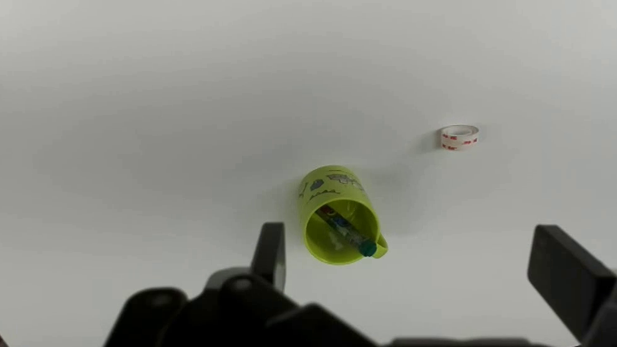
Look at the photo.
* **the point at [537, 91] distance to camera:** 552 mm
* **the point at [45, 346] distance from lens:** 635 mm
* **range to the point at [487, 178]:** 593 mm
* **depth at the point at [163, 238]:** 586 mm
* **depth of the point at [364, 138]:** 557 mm
* **camera depth of the point at [131, 139]:** 533 mm
* **spatial distance the point at [131, 139] to the point at [45, 346]:** 333 mm
* **the point at [32, 1] depth value:** 469 mm
